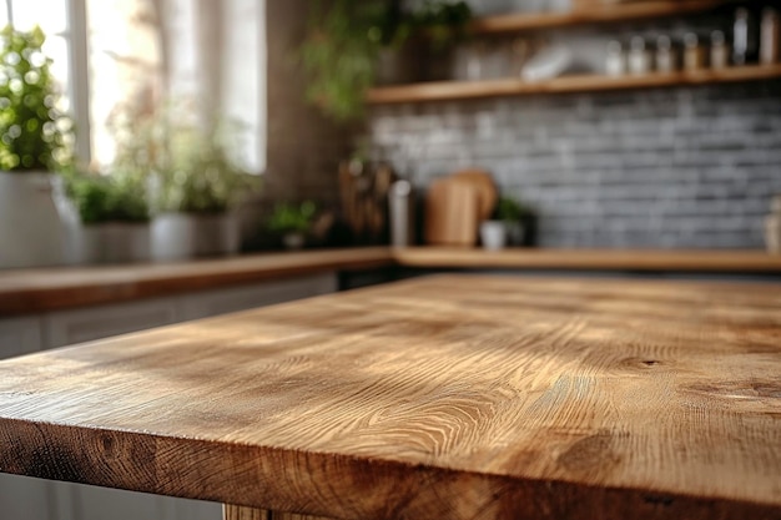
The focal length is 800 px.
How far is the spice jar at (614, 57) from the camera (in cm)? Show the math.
Edges: (616, 40), (614, 76)
Real span ~ 17.0 cm
Span in the image = sqrt((616 - 614)**2 + (76 - 40)**2) = 36 px
Depth = focal length * real span / span in the image = 800 * 17.0 / 36 = 377.8 cm
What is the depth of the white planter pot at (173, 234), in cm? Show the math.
Edges: (172, 212), (172, 260)
Real span ~ 19.4 cm
Span in the image = 260 - 212 = 48 px
Depth = focal length * real span / span in the image = 800 * 19.4 / 48 = 323.3 cm
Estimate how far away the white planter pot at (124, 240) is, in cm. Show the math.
Edges: (99, 242), (149, 242)
Real span ~ 18.0 cm
Span in the image = 149 - 99 = 50 px
Depth = focal length * real span / span in the image = 800 * 18.0 / 50 = 288.0 cm
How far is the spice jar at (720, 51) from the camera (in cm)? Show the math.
Edges: (719, 30), (719, 68)
Real span ~ 17.1 cm
Span in the image = 68 - 30 = 38 px
Depth = focal length * real span / span in the image = 800 * 17.1 / 38 = 360.0 cm
